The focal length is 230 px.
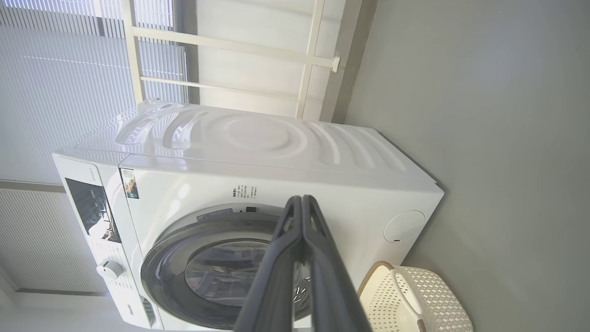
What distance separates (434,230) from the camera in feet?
1.80

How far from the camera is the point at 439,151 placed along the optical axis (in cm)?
54.8

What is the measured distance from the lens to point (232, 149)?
49.7 cm

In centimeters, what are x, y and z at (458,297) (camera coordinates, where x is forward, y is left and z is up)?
(46.5, -34.8, -28.4)

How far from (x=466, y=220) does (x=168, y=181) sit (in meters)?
0.60

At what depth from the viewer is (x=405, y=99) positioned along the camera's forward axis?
69.1 centimetres

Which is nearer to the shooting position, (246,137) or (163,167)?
(163,167)

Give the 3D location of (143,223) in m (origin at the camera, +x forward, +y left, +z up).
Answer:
(0.446, 0.311, -0.120)

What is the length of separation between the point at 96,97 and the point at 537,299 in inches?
62.63

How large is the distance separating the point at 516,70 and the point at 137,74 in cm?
119.7

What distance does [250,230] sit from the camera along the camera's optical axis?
42.4cm

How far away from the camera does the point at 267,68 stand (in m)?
1.05

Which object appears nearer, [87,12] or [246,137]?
[246,137]

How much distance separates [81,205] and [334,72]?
102.9cm

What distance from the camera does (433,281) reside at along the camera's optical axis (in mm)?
463

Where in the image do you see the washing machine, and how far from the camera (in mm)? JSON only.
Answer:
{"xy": [258, 138], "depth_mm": 566}

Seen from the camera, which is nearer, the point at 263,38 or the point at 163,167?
the point at 163,167

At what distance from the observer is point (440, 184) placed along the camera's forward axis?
1.757 ft
